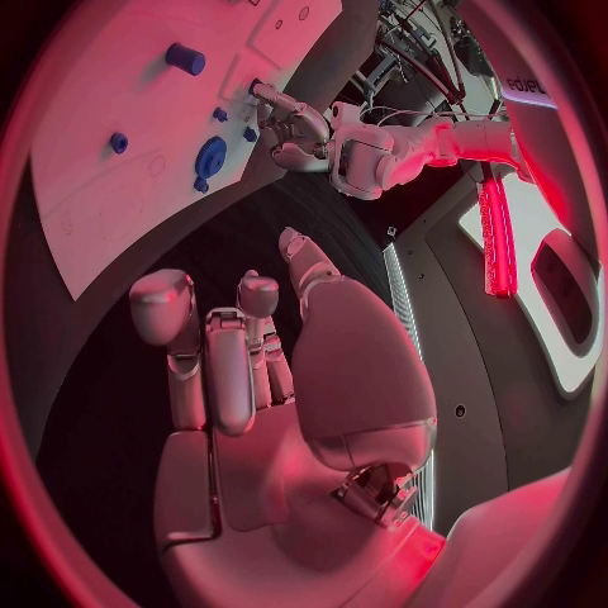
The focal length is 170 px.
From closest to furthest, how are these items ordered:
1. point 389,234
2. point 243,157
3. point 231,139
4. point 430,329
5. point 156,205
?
point 156,205 < point 231,139 < point 243,157 < point 430,329 < point 389,234

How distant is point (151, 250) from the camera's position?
22.9cm

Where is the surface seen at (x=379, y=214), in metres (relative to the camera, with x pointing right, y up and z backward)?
(1.466, 1.314, -2.772)

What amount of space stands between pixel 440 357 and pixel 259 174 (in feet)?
5.832

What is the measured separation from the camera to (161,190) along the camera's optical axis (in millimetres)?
169

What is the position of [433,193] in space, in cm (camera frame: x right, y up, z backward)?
(216.7, 143.5, -203.0)

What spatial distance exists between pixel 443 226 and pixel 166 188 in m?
2.839

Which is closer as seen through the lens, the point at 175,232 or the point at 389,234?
the point at 175,232

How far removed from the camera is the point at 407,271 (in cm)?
208.9

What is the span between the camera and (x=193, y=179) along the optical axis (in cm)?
22.0

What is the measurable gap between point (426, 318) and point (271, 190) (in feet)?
5.999

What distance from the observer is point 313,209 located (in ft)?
5.383

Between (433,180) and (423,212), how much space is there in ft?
1.528

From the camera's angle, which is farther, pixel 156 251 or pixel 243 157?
pixel 243 157

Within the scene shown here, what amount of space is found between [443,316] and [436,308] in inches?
5.09

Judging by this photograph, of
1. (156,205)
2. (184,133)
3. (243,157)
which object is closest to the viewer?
(184,133)

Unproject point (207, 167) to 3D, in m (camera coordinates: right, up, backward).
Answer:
(-0.145, 0.172, -0.213)

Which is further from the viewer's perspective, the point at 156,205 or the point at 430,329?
the point at 430,329

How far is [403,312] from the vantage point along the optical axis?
1859 mm

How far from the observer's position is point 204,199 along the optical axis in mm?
307

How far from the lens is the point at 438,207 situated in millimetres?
2002

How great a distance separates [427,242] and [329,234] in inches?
59.99

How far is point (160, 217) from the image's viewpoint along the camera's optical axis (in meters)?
0.199
